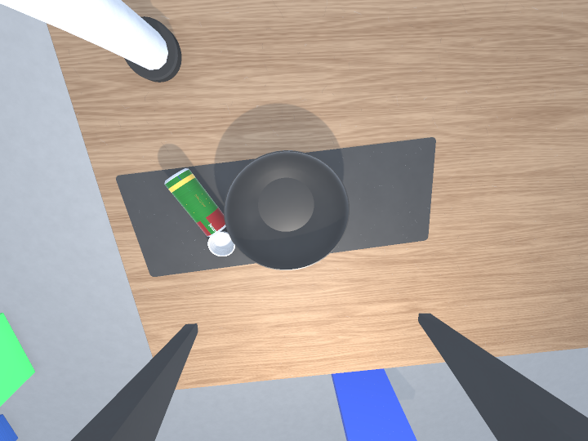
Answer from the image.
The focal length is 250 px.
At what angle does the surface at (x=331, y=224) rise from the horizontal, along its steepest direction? 47 degrees.
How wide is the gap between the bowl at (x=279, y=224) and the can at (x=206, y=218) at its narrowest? 13 millimetres.
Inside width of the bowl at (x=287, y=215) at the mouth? 233 millimetres.
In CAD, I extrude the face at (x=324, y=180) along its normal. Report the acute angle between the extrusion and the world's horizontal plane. 49 degrees.
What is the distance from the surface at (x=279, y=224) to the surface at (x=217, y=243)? 144 millimetres.
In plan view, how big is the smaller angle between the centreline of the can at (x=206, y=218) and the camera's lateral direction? 59 degrees.
